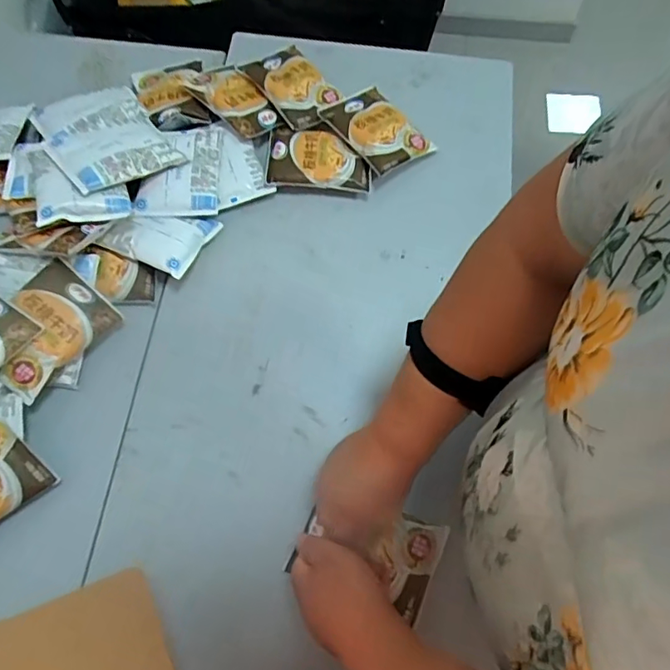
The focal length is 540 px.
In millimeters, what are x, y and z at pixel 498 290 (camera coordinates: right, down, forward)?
(114, -31, 373)

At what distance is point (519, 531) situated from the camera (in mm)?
327

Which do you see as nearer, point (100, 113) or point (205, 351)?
point (205, 351)

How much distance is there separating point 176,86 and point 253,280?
0.981 feet

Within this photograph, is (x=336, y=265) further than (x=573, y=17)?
No

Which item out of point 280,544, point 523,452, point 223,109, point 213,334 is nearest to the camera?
point 523,452

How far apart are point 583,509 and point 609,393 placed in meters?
0.054

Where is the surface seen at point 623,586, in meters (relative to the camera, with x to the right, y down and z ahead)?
(0.114, 0.099, 0.212)

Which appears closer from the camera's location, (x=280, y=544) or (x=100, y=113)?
(x=280, y=544)

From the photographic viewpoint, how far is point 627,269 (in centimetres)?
23.8

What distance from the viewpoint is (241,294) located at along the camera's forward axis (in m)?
0.629

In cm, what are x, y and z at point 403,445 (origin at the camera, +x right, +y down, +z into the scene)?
(5.7, 9.1, 44.4)

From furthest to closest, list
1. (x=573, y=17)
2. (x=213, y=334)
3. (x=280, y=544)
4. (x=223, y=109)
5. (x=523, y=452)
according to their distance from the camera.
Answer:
1. (x=573, y=17)
2. (x=223, y=109)
3. (x=213, y=334)
4. (x=280, y=544)
5. (x=523, y=452)

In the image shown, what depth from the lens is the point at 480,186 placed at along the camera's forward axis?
758mm

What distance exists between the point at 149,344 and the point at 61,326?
0.297 feet

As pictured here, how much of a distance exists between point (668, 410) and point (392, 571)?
34.6cm

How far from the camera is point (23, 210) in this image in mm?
585

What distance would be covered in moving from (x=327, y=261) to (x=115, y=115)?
324mm

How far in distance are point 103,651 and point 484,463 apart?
1.004 feet

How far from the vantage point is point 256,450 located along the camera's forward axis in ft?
1.860

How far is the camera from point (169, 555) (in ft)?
1.741

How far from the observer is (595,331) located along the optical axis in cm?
24.9

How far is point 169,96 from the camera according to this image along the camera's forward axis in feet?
2.331
